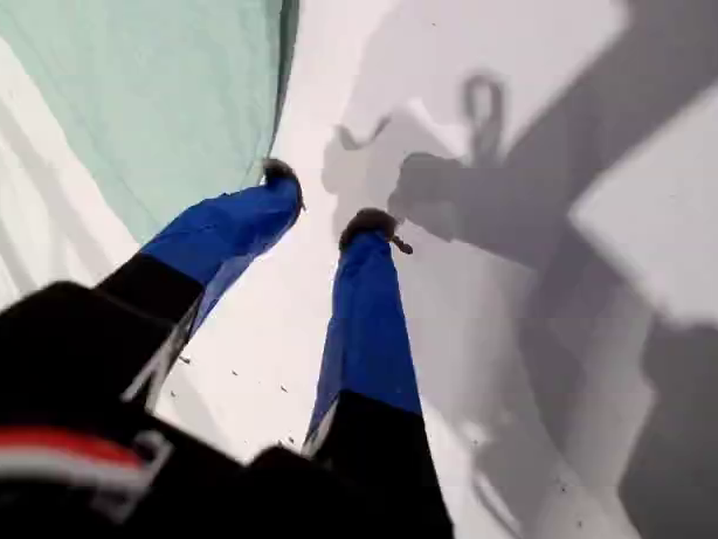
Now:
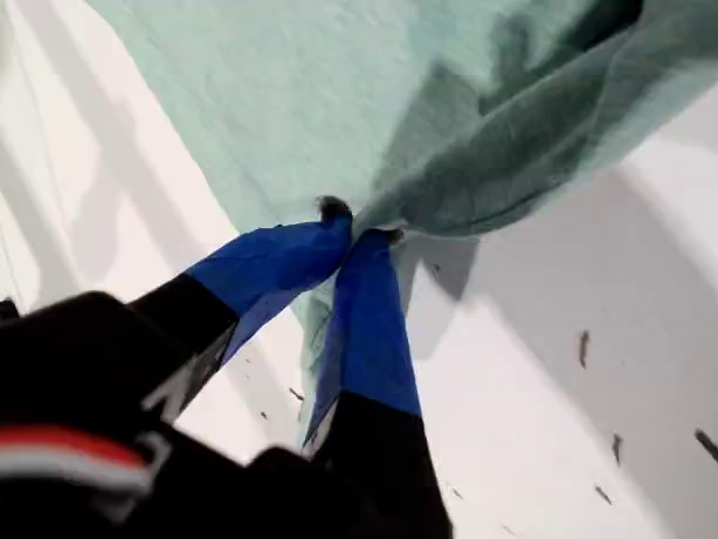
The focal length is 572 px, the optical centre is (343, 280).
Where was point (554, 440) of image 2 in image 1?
[306, 291]
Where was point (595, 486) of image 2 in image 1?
hidden
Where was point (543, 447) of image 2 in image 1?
[303, 304]
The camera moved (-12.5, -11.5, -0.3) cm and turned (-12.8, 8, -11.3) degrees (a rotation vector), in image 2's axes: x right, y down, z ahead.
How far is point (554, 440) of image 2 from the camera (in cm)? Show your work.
In image 1: (306, 291)
Lens distortion: small
With the camera's turn undone = (306, 291) rotated by (12.8, -8, 11.3) degrees = (234, 145)
Parallax in x = 234 − 554 = -320 px
Pixels from centre = 234 − 343 = -109 px
Depth = (focal length × move right − pixels from centre × move ahead) / parallax = (572 × (-12.5) − (-109) × (-0.3)) / (-320) = (-7150 − 32.7) / (-320) = -7182.7 / (-320) = 22.4 cm
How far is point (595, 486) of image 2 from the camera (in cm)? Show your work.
In image 1: hidden, so can't triangulate
Estimated depth ≈ 22.0 cm
